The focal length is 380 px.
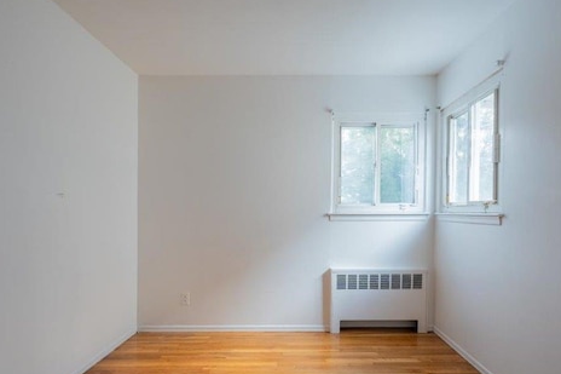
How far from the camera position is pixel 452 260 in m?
3.50

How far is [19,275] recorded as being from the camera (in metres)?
2.03

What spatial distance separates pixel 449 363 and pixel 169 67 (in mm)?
3507

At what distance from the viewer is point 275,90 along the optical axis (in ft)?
12.7

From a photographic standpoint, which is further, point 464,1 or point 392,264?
point 392,264

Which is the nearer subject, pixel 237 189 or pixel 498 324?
pixel 498 324

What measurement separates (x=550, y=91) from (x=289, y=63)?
1994 millimetres

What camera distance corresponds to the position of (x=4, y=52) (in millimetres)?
1953

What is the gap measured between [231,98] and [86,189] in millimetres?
1702

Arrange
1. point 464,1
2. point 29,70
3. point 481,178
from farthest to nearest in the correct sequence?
point 481,178, point 464,1, point 29,70

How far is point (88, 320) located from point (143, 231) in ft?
3.63

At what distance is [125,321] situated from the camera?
3.41 m

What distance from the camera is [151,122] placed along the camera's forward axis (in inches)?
149

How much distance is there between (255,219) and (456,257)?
1.83 metres

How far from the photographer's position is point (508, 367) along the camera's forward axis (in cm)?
258

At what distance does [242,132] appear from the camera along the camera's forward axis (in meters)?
3.84

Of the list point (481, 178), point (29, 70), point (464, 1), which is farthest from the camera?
point (481, 178)

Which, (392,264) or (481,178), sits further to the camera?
(392,264)

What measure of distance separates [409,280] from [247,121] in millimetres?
2228

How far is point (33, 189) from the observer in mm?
2178

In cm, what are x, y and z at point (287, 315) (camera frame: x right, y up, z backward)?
(6, -128, -377)

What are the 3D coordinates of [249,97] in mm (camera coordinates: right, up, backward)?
(-323, 896, -3862)

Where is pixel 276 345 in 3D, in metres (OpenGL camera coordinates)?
(-0.05, -1.42, -3.37)
